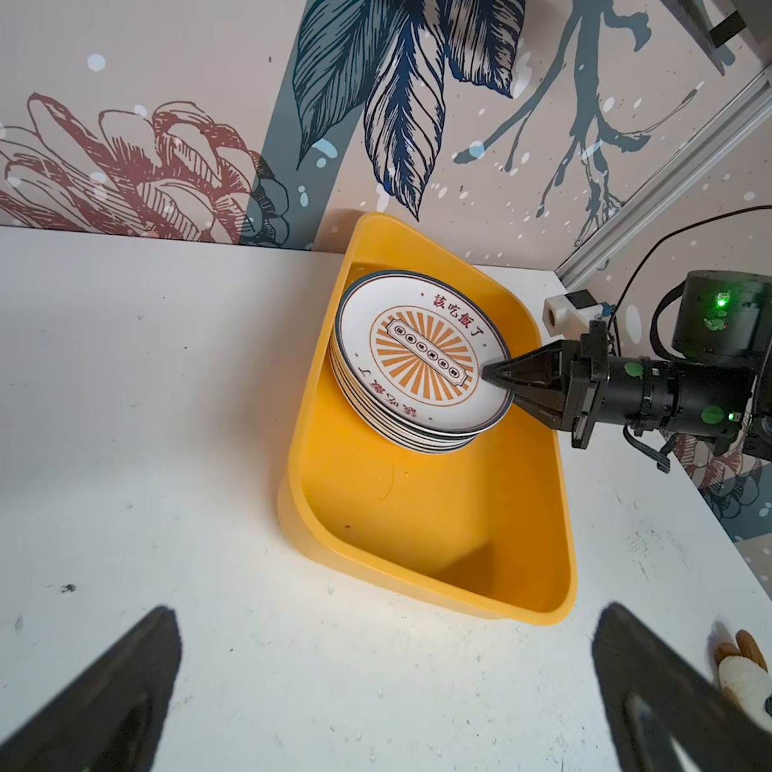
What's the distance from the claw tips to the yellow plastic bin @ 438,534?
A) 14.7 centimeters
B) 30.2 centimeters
B

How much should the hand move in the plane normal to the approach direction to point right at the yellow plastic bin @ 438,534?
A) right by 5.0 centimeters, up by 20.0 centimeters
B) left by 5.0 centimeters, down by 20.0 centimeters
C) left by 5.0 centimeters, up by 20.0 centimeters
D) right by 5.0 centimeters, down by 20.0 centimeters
D

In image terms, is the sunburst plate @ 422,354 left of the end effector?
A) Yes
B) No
B

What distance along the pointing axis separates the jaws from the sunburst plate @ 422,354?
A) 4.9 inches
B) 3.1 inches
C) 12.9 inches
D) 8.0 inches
C

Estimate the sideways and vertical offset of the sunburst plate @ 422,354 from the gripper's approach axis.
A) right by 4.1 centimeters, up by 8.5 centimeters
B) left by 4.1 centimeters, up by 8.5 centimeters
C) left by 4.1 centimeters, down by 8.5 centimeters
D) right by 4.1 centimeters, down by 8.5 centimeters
D

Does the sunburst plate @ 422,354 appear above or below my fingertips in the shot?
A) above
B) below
A

